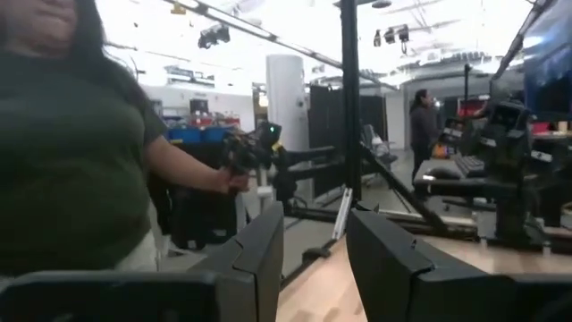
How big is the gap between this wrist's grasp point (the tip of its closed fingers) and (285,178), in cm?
82.5

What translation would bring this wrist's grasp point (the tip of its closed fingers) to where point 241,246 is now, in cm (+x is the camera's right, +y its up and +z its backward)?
(-2.1, -0.2, 4.0)

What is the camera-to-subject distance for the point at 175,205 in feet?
5.051

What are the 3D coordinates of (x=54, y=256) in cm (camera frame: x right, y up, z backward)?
(-35.4, -14.4, -43.9)

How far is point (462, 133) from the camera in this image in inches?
21.90

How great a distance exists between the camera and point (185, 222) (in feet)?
5.140

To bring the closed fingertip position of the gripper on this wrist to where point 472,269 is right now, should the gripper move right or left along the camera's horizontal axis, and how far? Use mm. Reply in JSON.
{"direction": "right", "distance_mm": 28}

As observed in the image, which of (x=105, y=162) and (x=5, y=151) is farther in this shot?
(x=105, y=162)

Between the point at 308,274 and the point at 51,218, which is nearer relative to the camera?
the point at 51,218

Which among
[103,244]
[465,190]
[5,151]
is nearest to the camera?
[5,151]

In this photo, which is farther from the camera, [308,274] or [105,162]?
[308,274]

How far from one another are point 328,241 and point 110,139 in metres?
0.529

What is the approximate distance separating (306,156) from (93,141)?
62.4cm

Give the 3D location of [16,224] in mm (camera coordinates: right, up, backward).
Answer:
(-384, -88, -408)

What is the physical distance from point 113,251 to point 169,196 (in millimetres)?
1107

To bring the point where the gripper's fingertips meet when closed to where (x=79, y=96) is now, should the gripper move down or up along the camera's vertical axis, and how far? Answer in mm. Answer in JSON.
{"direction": "up", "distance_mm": 128}

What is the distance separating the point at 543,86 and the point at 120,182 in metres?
1.670

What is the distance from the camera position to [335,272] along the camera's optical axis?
1.864 feet

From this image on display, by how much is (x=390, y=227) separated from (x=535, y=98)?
1.700 metres

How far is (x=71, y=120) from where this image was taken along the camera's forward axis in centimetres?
44.6

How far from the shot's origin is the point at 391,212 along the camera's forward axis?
34.86 inches

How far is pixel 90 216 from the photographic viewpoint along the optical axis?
46.4 centimetres

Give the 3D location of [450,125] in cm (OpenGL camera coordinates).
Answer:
(33.4, 7.5, -58.1)

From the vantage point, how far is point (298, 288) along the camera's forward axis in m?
0.520

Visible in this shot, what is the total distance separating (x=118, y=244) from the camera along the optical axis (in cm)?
50.8

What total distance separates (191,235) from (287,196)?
875 mm

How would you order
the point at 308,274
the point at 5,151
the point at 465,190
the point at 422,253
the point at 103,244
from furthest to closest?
the point at 465,190, the point at 308,274, the point at 103,244, the point at 5,151, the point at 422,253
